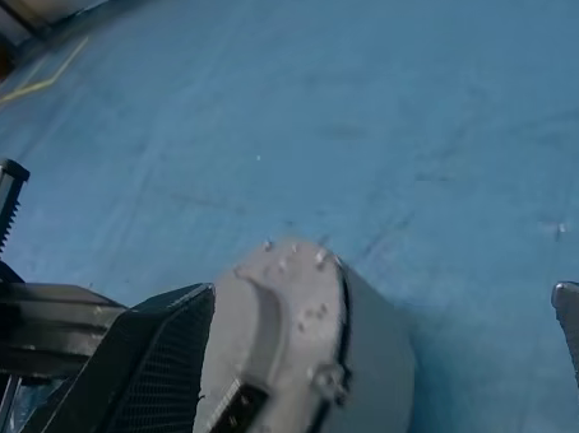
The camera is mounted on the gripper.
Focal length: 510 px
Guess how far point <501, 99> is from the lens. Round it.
20 centimetres
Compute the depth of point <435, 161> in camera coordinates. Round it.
21 centimetres
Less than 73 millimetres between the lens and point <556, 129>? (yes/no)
No
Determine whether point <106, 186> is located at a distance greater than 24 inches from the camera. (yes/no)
No
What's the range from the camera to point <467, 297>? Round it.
16 centimetres
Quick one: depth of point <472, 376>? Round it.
14 centimetres
